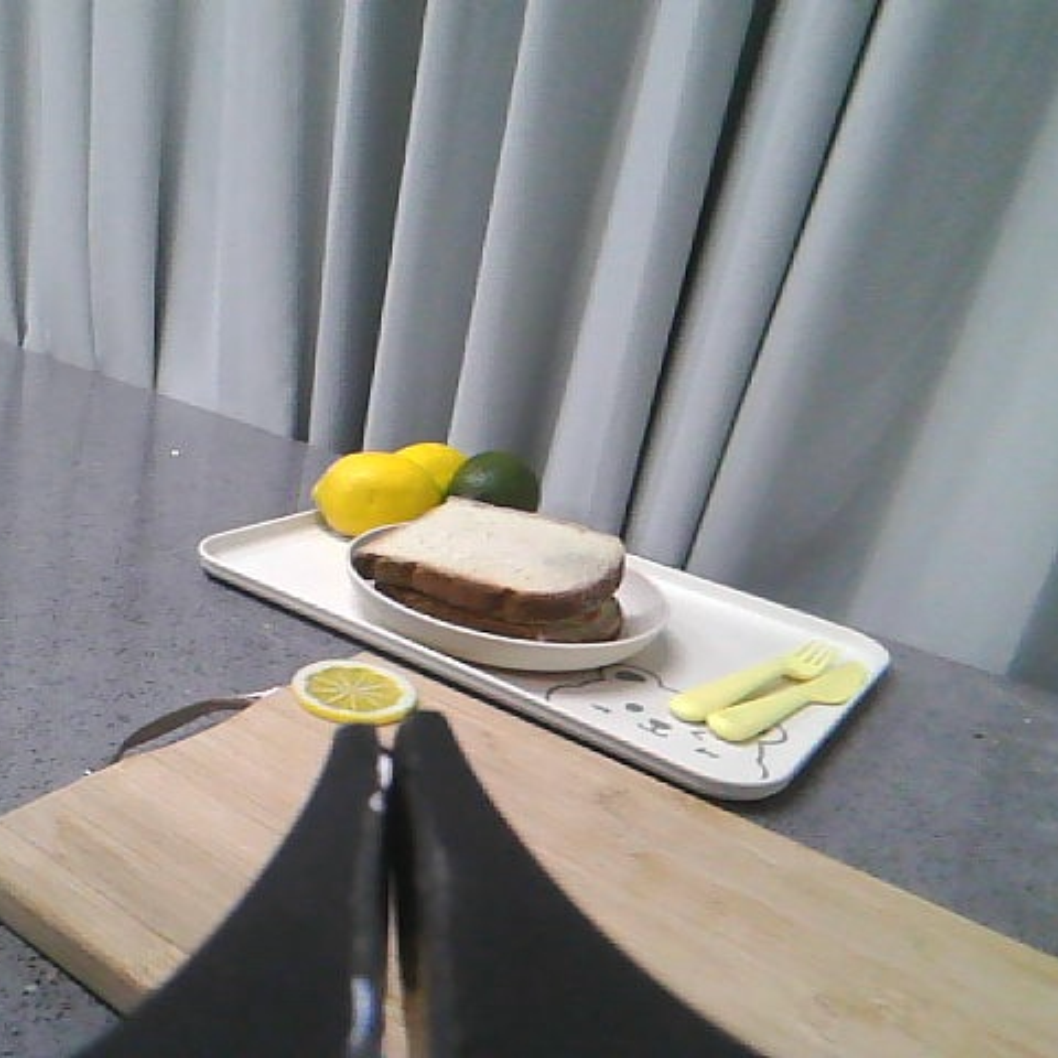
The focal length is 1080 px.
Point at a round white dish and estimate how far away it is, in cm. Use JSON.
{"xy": [644, 605], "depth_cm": 66.5}
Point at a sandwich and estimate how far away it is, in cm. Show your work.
Pixel: (503, 571)
Opposite edges: (365, 542), (615, 594)
Size in the image = sqrt((615 - 365)^2 + (594 - 542)^2) = 255 px
Actual size ≈ 14.8 cm
Distance = focal length * actual size / size in the image = 1080 * 14.8 / 255 = 62.7 cm
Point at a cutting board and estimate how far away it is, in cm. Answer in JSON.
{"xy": [801, 953], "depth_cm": 37.4}
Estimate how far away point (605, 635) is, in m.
0.61
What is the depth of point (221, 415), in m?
1.09
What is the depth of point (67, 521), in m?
0.73
